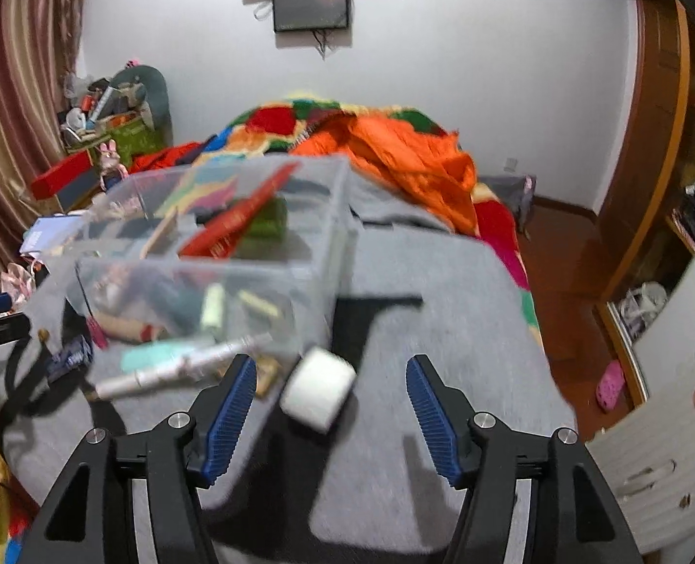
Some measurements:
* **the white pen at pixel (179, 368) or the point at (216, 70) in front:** The white pen at pixel (179, 368)
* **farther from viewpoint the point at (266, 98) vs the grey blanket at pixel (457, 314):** The point at (266, 98)
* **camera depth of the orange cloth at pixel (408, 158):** 19 inches
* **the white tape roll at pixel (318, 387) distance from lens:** 5 inches
